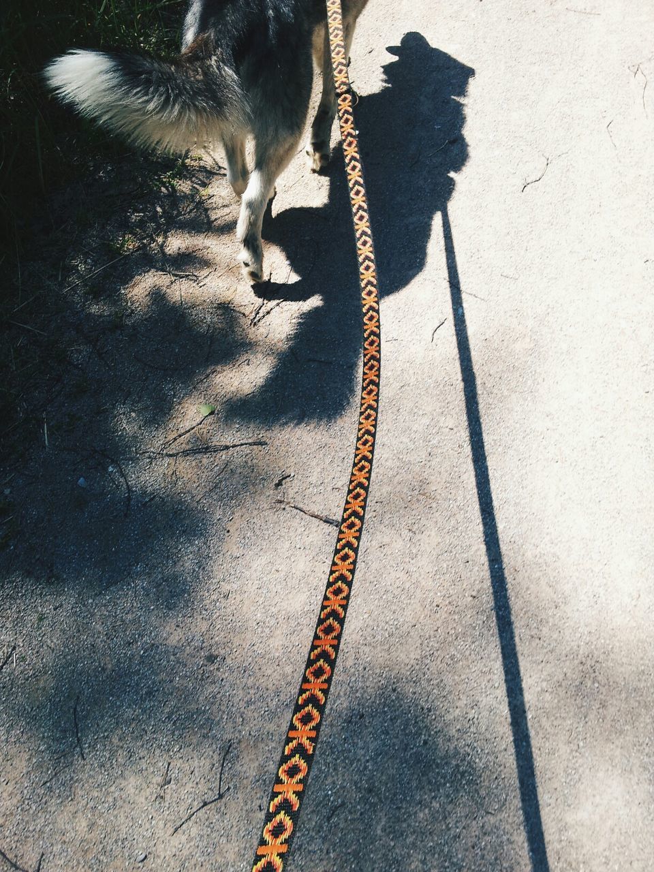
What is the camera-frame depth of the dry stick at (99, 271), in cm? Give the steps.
Edges: (63, 293), (135, 248)
Actual size parallel to the image plane ≈ 48.7 cm
Size in pixels = sqrt((135 - 63)^2 + (293 - 248)^2) = 85 px
Focal length ≈ 620 px
Distance from the camera = focal length * actual size / size in pixels = 620 * 48.7 / 85 = 355.2 cm
